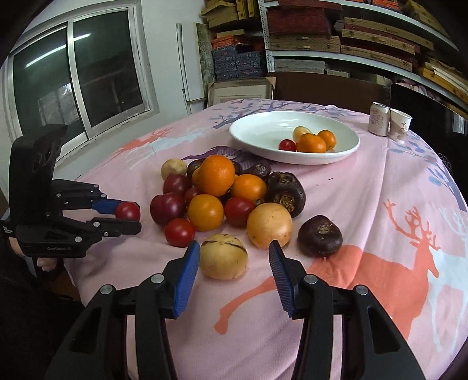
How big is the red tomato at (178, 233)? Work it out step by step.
Actual size ~ 2.7 cm
Edges: (176, 246), (182, 218)
Size in the image = sqrt((182 - 176)**2 + (246 - 218)**2) = 29 px
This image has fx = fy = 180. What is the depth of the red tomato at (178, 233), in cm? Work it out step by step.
Distance from the camera = focal length * actual size / size in the image = 180 * 2.7 / 29 = 16.8 cm
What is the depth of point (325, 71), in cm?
94.1
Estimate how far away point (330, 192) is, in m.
0.209
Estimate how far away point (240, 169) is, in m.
0.250
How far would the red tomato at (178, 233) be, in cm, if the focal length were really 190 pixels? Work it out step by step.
Distance from the camera = focal length * actual size / size in the image = 190 * 2.7 / 29 = 17.7 cm
